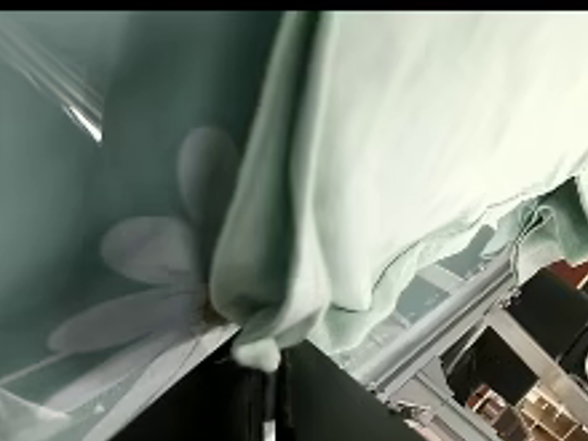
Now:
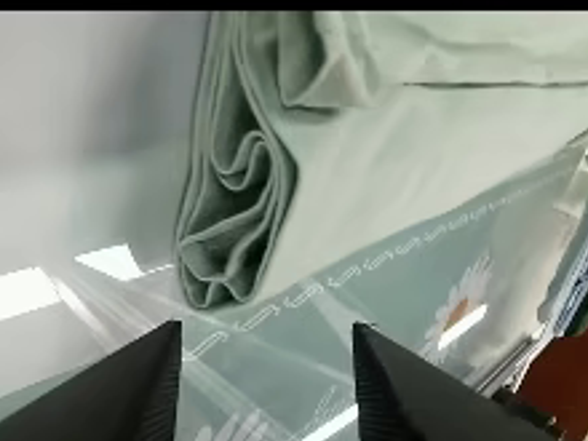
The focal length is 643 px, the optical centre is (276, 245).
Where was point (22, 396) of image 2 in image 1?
out of view
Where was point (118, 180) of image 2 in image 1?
out of view
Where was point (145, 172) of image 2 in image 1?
out of view
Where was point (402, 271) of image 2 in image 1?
out of view
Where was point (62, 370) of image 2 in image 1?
out of view
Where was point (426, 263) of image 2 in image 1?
out of view
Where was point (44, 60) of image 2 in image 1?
out of view
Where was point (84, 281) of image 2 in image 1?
out of view
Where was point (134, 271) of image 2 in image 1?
out of view
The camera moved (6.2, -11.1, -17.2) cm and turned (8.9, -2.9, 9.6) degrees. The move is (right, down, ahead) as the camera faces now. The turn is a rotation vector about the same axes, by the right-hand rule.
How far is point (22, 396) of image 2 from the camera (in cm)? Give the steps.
Match in image 1: out of view, so can't triangulate
Depth ≈ 20.6 cm
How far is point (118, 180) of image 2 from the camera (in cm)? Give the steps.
Match in image 1: out of view, so can't triangulate
Depth ≈ 19.6 cm
